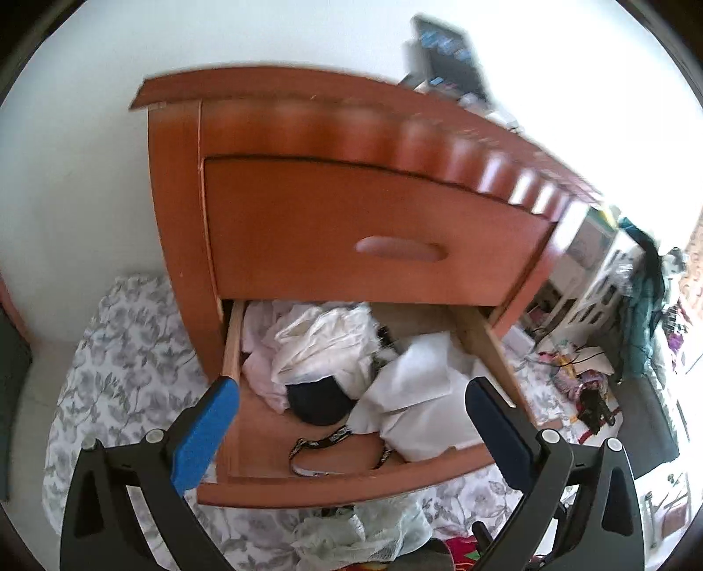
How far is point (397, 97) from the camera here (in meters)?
0.135

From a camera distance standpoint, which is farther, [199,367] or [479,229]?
[199,367]

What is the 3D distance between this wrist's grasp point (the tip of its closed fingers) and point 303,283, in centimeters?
15.4

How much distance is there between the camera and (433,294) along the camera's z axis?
1.019 feet

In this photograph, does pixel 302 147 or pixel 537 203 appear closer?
pixel 302 147

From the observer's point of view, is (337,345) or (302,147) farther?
(337,345)

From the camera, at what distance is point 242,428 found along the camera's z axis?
25.7 cm

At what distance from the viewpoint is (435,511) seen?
1.149ft

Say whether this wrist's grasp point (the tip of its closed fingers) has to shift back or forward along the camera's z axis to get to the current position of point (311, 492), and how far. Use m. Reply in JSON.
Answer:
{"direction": "forward", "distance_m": 0.023}

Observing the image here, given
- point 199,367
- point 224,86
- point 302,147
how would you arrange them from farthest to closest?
point 199,367, point 302,147, point 224,86

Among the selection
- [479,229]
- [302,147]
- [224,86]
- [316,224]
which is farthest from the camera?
[479,229]

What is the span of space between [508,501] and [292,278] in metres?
0.576

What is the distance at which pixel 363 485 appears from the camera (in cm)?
16.4

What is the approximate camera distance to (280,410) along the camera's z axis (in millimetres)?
277

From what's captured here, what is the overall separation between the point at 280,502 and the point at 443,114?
11.39 inches

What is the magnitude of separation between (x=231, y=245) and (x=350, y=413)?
223 millimetres

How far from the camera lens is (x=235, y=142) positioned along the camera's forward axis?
15.7 cm

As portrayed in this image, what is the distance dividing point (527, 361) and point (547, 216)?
0.570 m

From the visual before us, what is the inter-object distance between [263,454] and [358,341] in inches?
6.74

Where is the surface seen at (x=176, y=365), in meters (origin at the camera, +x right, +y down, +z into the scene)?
(-0.354, 0.130, 0.457)

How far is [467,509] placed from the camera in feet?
1.154

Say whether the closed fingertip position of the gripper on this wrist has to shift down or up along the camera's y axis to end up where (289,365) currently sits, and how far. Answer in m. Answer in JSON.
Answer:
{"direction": "down", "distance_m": 0.032}

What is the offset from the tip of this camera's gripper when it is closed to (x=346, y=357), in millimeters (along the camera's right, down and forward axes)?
(-5, 29, 174)

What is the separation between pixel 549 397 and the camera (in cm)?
56.7

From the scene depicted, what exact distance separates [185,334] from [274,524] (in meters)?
0.428

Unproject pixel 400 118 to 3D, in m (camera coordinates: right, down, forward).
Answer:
(0.036, -0.134, 0.162)

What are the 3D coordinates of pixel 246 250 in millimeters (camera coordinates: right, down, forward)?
(-94, -47, 229)
